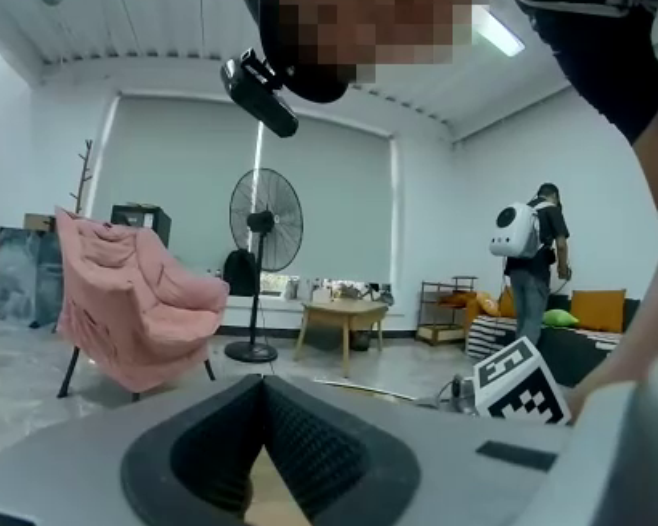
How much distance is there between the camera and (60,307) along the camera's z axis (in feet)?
4.27

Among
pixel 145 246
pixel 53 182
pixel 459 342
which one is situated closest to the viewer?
pixel 145 246

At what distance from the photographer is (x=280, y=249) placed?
1.95m

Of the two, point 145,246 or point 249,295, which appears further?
point 249,295

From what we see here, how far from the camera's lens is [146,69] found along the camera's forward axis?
5.724ft

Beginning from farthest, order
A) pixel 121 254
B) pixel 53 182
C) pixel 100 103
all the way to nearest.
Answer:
pixel 100 103 > pixel 53 182 > pixel 121 254

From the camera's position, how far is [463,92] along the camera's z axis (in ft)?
8.53

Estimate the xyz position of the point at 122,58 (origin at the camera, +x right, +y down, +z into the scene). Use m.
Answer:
(-2.179, -2.421, 1.581)

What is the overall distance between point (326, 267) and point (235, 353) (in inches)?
57.42

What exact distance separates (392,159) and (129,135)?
3.32m

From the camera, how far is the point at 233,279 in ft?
7.40

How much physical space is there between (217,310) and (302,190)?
199.0cm

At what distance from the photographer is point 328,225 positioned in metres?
2.81

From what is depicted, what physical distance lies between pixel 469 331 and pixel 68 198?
171.57 inches

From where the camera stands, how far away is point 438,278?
325.3 cm

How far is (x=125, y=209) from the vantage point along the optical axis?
136.0 centimetres

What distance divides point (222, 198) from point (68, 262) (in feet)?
6.32

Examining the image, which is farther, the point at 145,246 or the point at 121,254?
the point at 145,246

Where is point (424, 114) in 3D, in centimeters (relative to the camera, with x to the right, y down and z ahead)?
(145.1, -206.4, 318.4)

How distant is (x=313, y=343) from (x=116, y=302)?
2.01 m

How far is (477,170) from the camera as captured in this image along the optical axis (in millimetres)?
3203

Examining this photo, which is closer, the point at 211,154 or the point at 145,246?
the point at 145,246

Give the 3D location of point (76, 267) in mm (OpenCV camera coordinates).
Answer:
(-861, 21, 551)
